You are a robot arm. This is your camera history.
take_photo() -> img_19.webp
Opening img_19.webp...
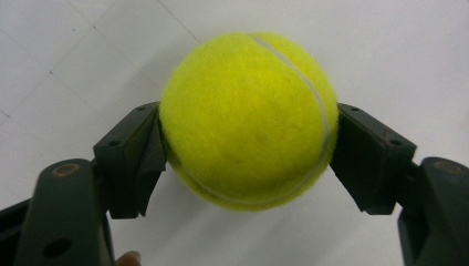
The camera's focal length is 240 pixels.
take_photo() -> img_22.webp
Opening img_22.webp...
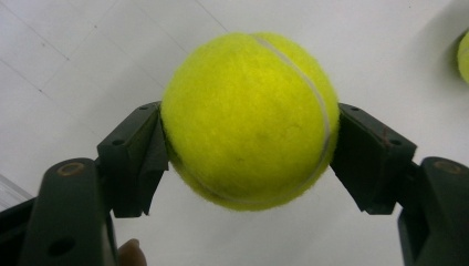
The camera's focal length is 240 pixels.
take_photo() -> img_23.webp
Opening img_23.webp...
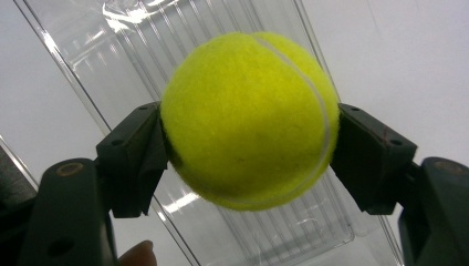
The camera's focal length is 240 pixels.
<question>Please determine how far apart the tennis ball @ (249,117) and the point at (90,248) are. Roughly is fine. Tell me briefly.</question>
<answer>Close to 0.05 m.</answer>
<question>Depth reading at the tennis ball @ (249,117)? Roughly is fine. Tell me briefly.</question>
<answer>Somewhere near 0.08 m.</answer>
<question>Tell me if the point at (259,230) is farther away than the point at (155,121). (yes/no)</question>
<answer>Yes</answer>
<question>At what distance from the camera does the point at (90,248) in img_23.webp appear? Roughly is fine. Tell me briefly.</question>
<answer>0.05 m.</answer>
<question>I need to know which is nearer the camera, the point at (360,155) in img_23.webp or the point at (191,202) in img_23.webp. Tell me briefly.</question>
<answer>Should be the point at (360,155) in img_23.webp.</answer>
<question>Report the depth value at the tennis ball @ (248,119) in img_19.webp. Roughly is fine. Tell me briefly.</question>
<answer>It's roughly 0.08 m from the lens.</answer>
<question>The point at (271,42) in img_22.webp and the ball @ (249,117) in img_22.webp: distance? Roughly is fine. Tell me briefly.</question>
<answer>My estimate is 0.03 m.</answer>
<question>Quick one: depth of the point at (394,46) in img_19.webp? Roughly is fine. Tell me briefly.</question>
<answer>Roughly 0.13 m.</answer>
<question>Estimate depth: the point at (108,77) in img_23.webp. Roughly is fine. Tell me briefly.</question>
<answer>0.17 m or so.</answer>
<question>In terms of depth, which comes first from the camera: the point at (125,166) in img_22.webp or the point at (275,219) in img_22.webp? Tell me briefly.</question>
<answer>It's the point at (125,166) in img_22.webp.</answer>
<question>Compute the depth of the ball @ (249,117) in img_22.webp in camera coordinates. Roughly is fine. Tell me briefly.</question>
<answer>Roughly 0.08 m.</answer>
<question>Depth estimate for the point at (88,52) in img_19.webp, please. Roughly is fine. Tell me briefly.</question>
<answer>0.11 m or so.</answer>
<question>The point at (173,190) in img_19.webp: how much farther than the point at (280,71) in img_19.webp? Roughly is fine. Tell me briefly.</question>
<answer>The point at (173,190) in img_19.webp is 0.05 m farther back.</answer>
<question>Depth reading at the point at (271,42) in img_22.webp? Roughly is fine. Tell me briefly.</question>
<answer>The camera is 0.09 m from the point at (271,42) in img_22.webp.</answer>
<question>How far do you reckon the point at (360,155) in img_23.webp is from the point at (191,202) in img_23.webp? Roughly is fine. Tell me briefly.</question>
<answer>The distance is about 0.14 m.</answer>
